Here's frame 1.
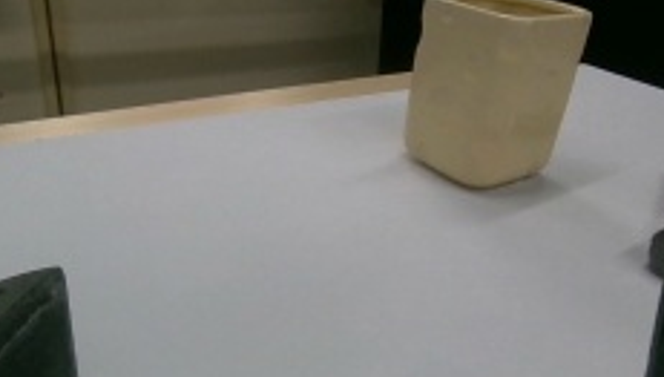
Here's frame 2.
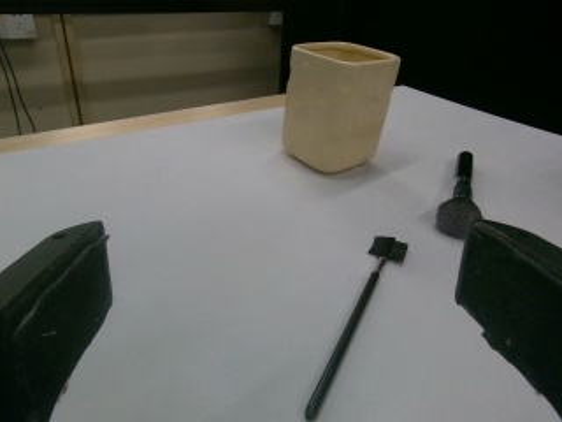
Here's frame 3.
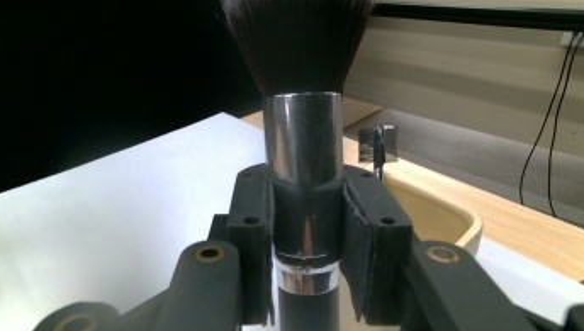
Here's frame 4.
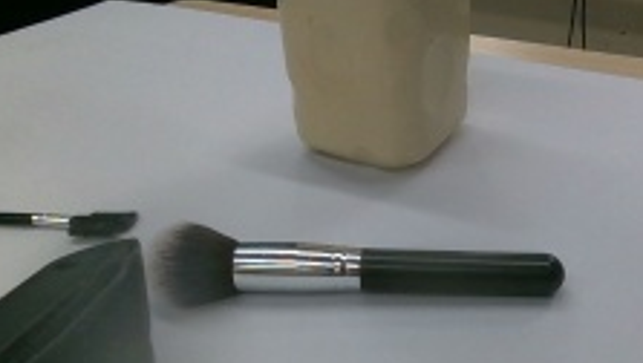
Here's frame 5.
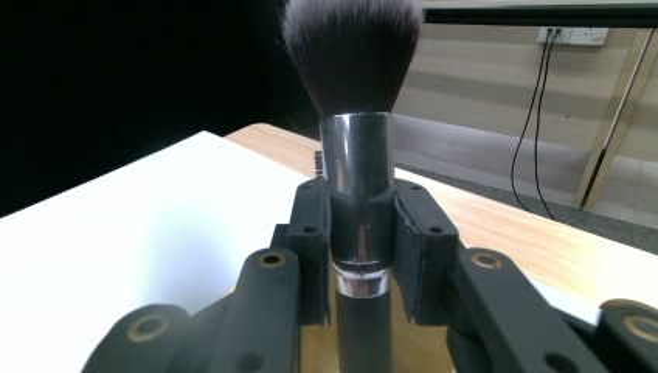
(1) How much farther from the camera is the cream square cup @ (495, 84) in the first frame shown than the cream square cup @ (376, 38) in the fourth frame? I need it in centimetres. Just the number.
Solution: 8.3
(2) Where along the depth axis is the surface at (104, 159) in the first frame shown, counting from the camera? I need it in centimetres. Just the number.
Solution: 40.1
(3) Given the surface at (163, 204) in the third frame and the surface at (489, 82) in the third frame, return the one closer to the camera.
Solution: surface at (163, 204) in the third frame
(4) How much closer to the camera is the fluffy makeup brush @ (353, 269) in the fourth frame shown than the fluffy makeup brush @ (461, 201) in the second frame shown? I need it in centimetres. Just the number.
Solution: 7.4
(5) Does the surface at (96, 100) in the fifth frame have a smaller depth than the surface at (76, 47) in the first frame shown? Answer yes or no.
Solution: Yes
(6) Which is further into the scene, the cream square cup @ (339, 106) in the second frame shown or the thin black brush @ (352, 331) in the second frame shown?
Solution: cream square cup
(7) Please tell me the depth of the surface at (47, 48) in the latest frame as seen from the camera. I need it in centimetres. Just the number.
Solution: 66.5
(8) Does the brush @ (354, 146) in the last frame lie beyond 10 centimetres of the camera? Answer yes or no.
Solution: No
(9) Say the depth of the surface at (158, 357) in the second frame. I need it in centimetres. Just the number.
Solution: 19.5
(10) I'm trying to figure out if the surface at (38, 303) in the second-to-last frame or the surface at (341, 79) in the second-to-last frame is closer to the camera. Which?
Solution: surface at (38, 303) in the second-to-last frame
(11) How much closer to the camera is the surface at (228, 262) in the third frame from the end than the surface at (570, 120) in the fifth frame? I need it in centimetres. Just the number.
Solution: 106.3
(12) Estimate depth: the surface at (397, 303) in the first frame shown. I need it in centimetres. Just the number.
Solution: 29.1
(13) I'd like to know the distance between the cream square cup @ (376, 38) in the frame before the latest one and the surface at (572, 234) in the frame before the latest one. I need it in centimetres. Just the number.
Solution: 12.5
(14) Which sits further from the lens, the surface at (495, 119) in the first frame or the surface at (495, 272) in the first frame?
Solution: surface at (495, 119) in the first frame
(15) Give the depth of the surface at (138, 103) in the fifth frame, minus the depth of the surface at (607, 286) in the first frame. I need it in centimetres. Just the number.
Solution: 50.0
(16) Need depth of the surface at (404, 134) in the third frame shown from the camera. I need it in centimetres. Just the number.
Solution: 175.5
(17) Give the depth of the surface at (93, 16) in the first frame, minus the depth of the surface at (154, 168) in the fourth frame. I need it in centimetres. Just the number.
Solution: 109.6
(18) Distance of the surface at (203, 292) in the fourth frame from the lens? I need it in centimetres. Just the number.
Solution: 25.3
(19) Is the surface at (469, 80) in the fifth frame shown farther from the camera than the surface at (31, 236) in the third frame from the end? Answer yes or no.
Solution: Yes
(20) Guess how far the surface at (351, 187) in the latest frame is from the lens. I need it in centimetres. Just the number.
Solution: 8.5
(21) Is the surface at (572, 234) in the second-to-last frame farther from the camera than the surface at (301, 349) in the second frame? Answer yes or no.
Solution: Yes
